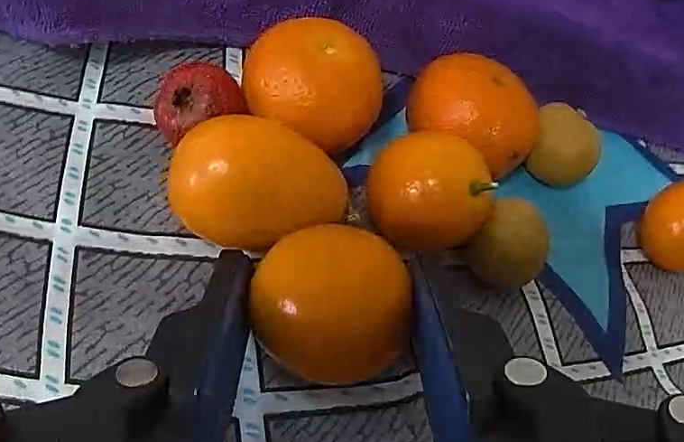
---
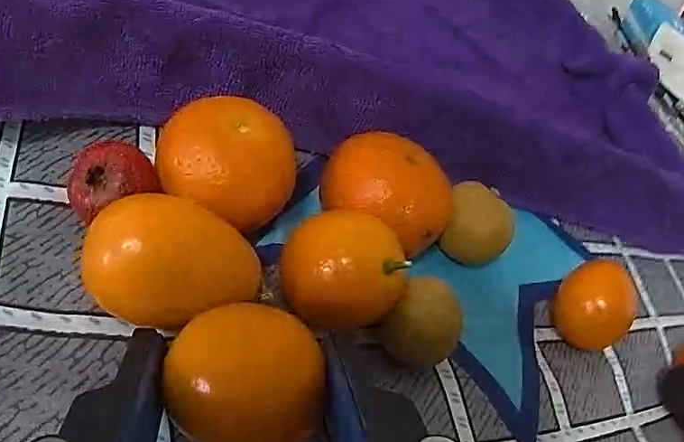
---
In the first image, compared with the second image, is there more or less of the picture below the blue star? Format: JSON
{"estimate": "more"}
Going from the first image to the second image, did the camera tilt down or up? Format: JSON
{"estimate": "up"}
